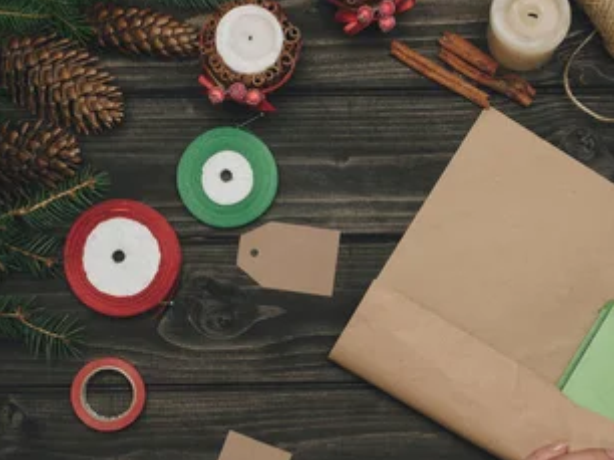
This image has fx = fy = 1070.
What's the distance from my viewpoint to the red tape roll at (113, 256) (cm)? That's 80.3 cm.
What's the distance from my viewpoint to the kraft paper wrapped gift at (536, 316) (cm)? That's 79.6 cm.
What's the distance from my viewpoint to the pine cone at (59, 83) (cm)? That's 78.9 cm.
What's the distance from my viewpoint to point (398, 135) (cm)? That's 82.1 cm.
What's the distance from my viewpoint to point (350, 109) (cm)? That's 82.3 cm.
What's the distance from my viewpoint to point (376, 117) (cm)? That's 82.2 cm.
